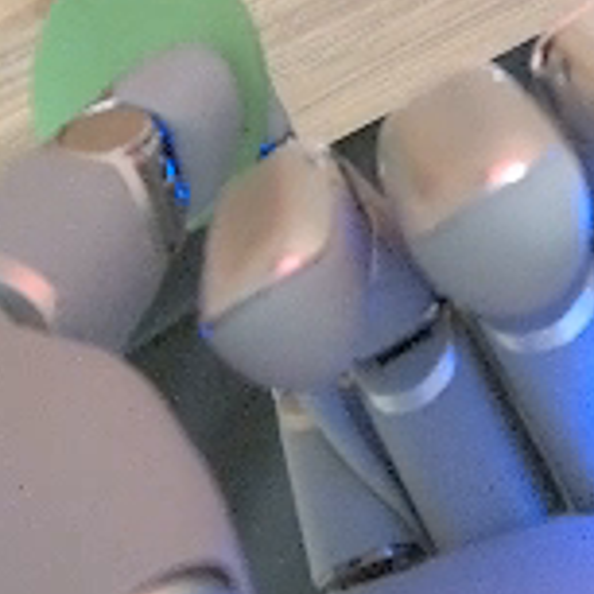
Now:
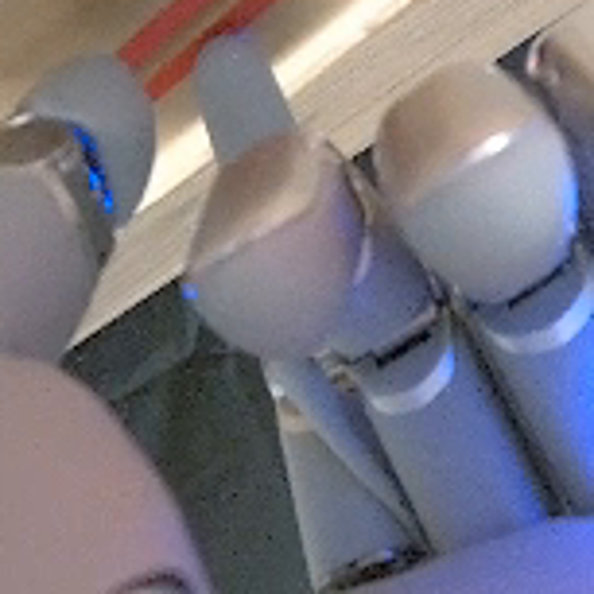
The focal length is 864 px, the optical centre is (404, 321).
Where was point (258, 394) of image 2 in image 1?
hidden
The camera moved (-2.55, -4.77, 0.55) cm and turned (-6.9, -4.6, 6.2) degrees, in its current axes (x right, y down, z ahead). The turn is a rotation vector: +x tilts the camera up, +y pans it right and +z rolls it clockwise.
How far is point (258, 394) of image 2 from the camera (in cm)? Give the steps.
Match in image 1: hidden, so can't triangulate
Depth by eye: about 56.6 cm
